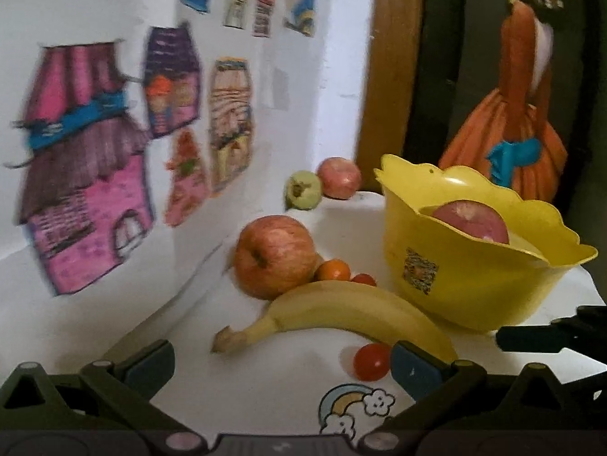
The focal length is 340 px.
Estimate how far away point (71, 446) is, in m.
0.050
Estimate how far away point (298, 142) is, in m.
0.443
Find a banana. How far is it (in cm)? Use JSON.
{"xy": [366, 310], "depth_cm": 23.3}
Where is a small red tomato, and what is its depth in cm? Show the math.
Location: (371, 361)
Opposite edges: (370, 381), (372, 342)
Apparent span = √((372 − 370)² + (381 − 342)²) = 39 px
Real span ≈ 2.5 cm
Distance = focal length × real span / apparent span = 340 × 2.5 / 39 = 21.8 cm
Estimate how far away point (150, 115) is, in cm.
15.5
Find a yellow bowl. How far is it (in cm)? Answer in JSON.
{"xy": [480, 285], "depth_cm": 20.6}
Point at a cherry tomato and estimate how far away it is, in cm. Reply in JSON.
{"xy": [334, 268], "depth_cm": 27.8}
